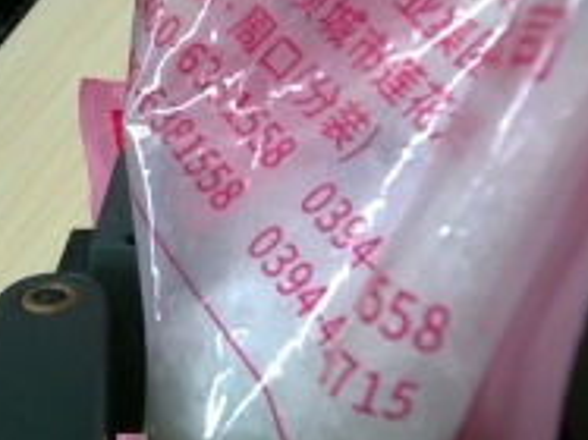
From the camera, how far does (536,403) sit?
60 mm

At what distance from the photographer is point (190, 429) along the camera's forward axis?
72 mm

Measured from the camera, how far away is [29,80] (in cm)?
41.6

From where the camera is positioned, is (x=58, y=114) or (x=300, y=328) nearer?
(x=300, y=328)

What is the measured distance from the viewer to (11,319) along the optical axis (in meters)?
0.07

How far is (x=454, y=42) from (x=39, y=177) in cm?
32.6

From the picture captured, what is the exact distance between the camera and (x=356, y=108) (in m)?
0.07

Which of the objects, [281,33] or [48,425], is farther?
[281,33]

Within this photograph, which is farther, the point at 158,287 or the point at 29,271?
the point at 29,271

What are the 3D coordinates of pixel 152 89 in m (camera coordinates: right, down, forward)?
(-0.019, -0.017, 0.088)

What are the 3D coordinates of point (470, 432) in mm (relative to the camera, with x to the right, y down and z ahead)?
(15, 18, 61)

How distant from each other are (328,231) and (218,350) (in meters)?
0.02

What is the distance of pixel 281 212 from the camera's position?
0.07m

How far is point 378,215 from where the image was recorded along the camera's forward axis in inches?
2.66

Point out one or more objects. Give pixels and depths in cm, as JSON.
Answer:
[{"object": "bag", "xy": [334, 133], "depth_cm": 7.3}]

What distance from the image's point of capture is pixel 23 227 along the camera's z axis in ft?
1.12

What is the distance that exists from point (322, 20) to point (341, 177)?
0.02 meters

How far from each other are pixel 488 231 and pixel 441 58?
0.068 ft
